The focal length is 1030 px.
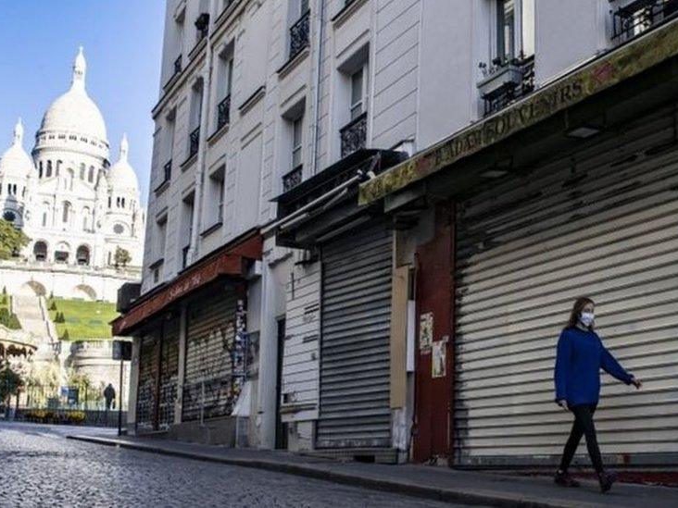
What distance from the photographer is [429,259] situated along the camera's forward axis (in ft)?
41.6

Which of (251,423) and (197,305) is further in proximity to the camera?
(197,305)

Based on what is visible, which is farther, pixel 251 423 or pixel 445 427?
pixel 251 423

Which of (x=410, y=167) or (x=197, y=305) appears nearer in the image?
(x=410, y=167)

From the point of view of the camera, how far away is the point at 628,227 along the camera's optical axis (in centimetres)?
941

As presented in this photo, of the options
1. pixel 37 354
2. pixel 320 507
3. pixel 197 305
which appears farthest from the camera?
pixel 37 354

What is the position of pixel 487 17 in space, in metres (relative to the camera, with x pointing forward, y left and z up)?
(12.50, -1.79, 2.86)

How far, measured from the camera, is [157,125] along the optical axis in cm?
2762

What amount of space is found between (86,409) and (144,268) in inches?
659

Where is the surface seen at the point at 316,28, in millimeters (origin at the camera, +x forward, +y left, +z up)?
(17043, 375, 3727)

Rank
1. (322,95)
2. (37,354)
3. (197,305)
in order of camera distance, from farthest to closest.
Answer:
(37,354), (197,305), (322,95)

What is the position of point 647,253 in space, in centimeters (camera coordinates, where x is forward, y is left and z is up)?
(913, -272, 1)

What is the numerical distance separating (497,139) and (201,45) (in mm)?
14914

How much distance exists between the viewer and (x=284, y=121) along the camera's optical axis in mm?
18363

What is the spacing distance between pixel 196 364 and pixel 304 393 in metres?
5.75

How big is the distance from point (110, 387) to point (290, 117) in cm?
2206

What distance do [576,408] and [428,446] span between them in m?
3.98

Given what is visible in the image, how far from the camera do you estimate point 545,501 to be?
7311 mm

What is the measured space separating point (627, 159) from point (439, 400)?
3892 mm

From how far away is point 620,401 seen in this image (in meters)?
9.22

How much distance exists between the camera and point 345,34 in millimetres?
16128

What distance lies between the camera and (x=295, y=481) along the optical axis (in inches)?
398

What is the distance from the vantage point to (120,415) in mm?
25706
